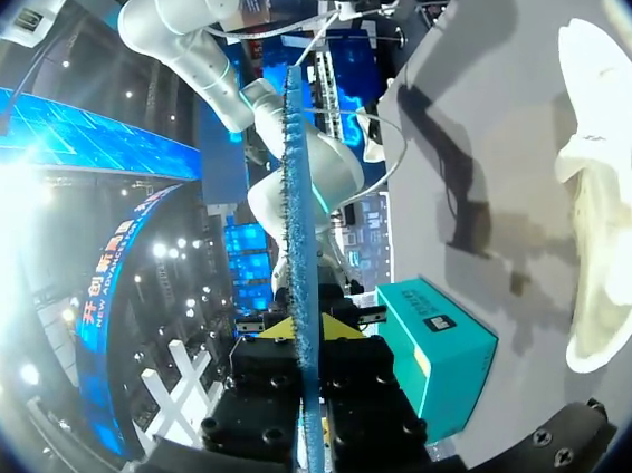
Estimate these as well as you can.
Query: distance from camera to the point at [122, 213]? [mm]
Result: 3436 mm
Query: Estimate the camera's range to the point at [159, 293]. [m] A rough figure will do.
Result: 4.23 m
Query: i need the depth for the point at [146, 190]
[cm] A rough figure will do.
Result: 401 cm
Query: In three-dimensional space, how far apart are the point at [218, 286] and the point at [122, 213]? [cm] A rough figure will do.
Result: 359 cm
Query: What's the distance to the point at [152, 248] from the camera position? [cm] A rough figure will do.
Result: 415 cm
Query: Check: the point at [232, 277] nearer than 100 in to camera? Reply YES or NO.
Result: NO
